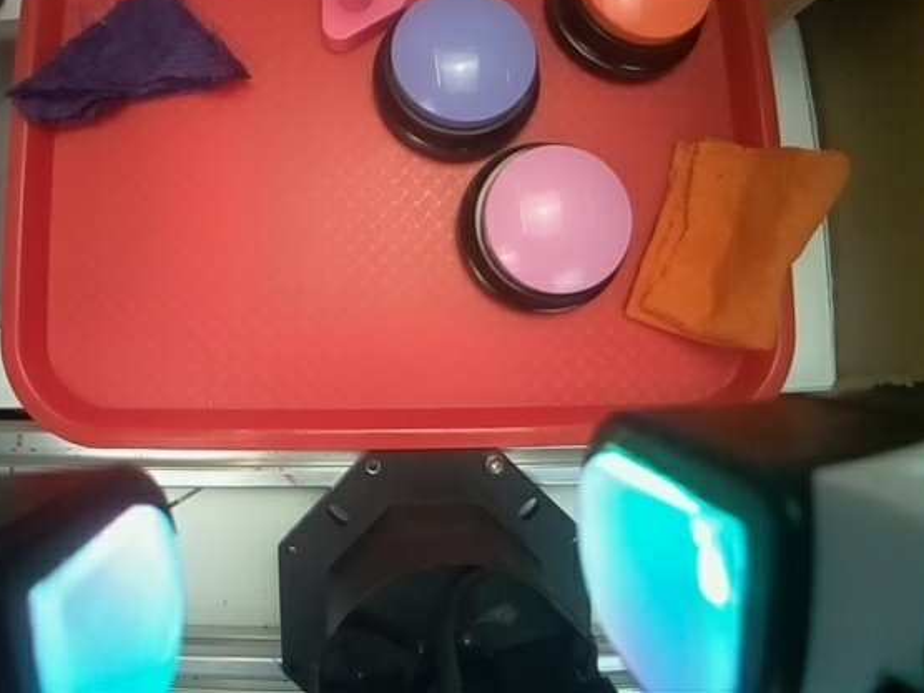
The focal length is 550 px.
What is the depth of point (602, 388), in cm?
28.7
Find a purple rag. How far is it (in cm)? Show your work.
Location: (123, 54)
Opposite edges: (20, 81), (211, 30)
Span in the image = √((211 − 20)² + (81 − 30)²) = 198 px
Physical span ≈ 10.4 cm
Distance from the camera = focal length × physical span ÷ span in the image = 550 × 10.4 ÷ 198 = 28.9 cm
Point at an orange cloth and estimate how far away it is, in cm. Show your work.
Location: (733, 241)
Opposite edges: (706, 343), (766, 148)
Span in the image = √((766 − 706)² + (343 − 148)²) = 204 px
Physical span ≈ 10.5 cm
Distance from the camera = focal length × physical span ÷ span in the image = 550 × 10.5 ÷ 204 = 28.3 cm
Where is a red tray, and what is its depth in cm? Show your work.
Location: (248, 328)
Opposite edges: (9, 172), (667, 172)
Span in the image = 667 − 9 = 658 px
Physical span ≈ 34.6 cm
Distance from the camera = focal length × physical span ÷ span in the image = 550 × 34.6 ÷ 658 = 28.9 cm
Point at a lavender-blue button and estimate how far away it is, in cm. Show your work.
Location: (462, 58)
Opposite edges: (389, 63), (537, 63)
Span in the image = 537 − 389 = 148 px
Physical span ≈ 7.2 cm
Distance from the camera = focal length × physical span ÷ span in the image = 550 × 7.2 ÷ 148 = 26.8 cm
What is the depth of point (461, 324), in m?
0.287
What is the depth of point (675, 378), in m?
0.287
